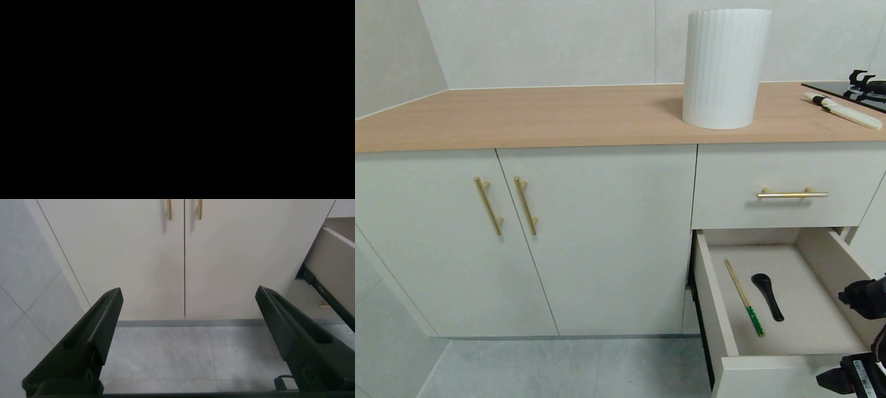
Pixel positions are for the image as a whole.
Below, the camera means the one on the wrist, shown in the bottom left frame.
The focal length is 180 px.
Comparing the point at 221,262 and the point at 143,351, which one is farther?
the point at 143,351

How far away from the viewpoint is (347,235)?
0.542 meters

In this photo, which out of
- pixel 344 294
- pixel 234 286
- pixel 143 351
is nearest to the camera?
pixel 344 294

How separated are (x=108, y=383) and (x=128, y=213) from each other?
682 millimetres

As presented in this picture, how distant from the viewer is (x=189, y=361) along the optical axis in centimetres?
82.8

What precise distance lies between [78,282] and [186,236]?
441 mm

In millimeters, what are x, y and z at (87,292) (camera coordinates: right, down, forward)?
(-358, -31, 720)

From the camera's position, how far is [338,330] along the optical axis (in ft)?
2.950

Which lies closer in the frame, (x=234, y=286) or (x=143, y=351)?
(x=234, y=286)

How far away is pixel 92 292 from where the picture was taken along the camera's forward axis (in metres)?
0.720

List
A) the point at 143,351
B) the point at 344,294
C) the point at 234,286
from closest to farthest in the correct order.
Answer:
the point at 344,294
the point at 234,286
the point at 143,351

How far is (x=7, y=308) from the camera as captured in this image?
0.436 metres

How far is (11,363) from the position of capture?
454 millimetres

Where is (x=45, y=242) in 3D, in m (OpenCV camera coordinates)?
(-0.410, -0.181, 0.555)

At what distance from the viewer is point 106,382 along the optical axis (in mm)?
773

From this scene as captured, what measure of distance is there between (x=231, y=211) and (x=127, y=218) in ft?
0.969

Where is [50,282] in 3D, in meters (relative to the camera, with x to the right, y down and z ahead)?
(-0.415, -0.059, 0.582)

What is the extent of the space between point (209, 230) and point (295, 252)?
306 millimetres

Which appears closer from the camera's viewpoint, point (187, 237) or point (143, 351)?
point (187, 237)

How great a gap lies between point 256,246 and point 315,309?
48.2 cm

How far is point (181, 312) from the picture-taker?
2.675 ft

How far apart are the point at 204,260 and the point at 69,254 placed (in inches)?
17.82

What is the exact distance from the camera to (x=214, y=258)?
0.608 m
